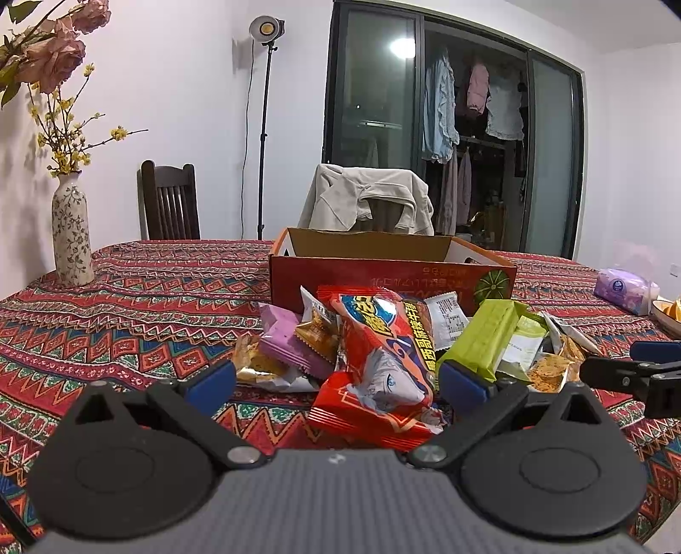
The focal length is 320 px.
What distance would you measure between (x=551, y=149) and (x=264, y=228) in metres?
2.462

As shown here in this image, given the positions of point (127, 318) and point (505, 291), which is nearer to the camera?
point (127, 318)

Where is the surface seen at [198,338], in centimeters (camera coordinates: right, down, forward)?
(-14.5, 5.7, 30.6)

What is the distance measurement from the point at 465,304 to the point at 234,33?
78.64 inches

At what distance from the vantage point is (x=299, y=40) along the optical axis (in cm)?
164.6

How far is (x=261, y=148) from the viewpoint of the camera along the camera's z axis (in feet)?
5.833

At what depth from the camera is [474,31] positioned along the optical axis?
1804 mm

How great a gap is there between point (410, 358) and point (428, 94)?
2950 mm

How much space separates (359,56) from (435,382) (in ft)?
7.728

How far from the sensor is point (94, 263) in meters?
0.533

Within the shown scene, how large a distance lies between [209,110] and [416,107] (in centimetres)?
142.3

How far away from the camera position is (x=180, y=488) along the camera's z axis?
1.60 inches

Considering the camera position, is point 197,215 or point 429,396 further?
point 197,215

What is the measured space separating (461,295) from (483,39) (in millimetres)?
2772

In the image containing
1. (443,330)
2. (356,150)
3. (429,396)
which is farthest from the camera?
(356,150)

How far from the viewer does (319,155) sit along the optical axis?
196.1cm

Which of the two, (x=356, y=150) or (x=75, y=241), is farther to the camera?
(x=356, y=150)

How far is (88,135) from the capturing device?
0.510m

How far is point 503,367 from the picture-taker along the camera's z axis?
231 millimetres

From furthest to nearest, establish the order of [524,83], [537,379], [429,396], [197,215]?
[524,83] → [197,215] → [537,379] → [429,396]

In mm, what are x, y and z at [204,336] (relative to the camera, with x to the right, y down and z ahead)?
(-140, 55, 312)

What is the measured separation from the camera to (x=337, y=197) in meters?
1.298

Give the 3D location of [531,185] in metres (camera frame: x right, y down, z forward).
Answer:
(1.616, -0.819, 2.204)
